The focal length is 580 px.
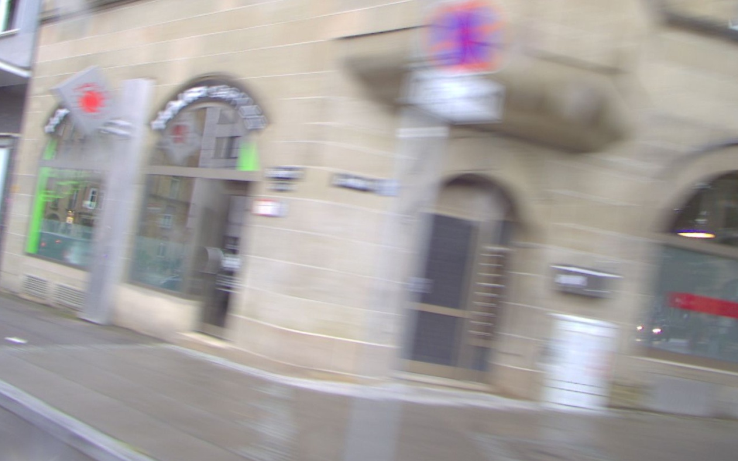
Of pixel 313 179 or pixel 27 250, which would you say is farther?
pixel 27 250

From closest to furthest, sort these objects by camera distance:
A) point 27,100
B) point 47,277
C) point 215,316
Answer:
point 215,316 → point 47,277 → point 27,100

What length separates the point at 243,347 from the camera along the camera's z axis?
731 cm

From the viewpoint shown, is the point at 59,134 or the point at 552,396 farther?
the point at 59,134

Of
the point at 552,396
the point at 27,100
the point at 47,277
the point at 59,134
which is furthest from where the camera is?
the point at 27,100

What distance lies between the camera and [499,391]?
726 cm

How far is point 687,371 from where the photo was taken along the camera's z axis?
7.44m

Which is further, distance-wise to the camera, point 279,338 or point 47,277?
point 47,277

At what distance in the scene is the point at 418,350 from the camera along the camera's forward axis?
24.2 feet

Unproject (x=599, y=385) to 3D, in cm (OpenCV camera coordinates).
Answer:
(282, 183, 693)

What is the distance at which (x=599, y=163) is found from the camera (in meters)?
7.44

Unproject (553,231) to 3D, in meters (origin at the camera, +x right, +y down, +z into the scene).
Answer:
(2.34, 0.02, 7.34)

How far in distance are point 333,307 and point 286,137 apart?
7.18 feet

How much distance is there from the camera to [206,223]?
8.47 meters

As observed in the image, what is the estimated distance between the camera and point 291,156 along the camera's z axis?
7.32 meters

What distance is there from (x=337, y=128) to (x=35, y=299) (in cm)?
725

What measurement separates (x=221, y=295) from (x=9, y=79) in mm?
7498

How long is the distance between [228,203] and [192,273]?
112 centimetres

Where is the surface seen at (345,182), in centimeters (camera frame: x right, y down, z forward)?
(-28, -56, 701)

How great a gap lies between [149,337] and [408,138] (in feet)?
15.6

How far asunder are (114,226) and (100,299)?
1.14m

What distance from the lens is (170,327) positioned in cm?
821

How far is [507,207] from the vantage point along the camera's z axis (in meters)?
7.65
